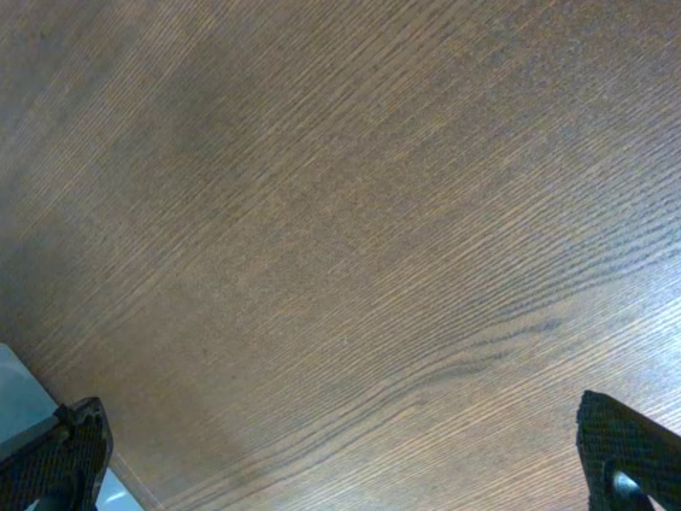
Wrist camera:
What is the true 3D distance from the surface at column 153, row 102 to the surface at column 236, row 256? about 11.9 cm
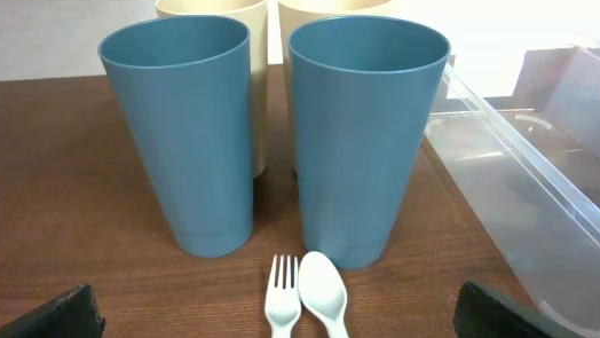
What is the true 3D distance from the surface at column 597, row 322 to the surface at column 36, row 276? about 38.2 cm
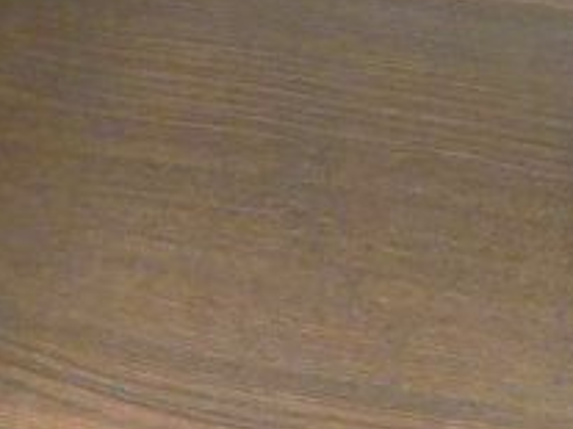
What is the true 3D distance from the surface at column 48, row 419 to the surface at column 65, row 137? about 16.4 cm
